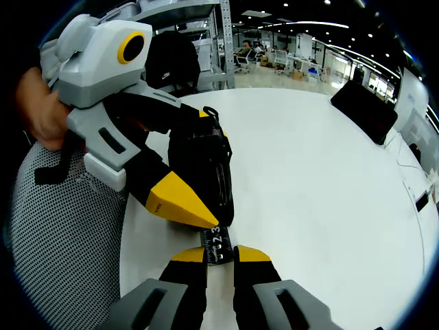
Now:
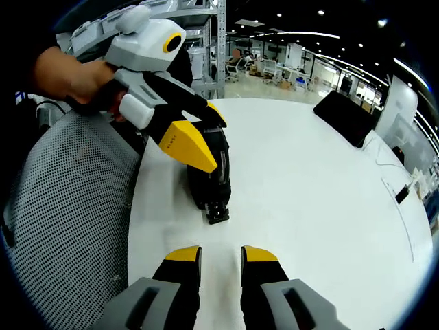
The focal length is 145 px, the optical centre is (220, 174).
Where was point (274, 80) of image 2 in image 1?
[286, 70]
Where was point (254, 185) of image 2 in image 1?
[264, 194]
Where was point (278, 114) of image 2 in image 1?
[293, 105]
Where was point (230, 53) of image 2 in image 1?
[239, 44]
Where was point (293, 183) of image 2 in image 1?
[311, 192]
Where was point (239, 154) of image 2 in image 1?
[248, 154]
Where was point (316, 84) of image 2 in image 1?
[328, 75]
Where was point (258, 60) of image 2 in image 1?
[269, 50]
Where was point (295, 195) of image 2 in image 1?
[313, 207]
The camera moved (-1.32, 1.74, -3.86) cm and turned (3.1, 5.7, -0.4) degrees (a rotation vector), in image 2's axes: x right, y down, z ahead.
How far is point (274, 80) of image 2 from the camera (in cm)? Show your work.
Match in image 1: (286, 70)
Lens distortion: too large to triangulate
Estimated depth: about 306.7 cm
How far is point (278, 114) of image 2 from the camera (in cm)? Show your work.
Match in image 1: (293, 105)
Lens distortion: too large to triangulate
Estimated depth: about 37.3 cm
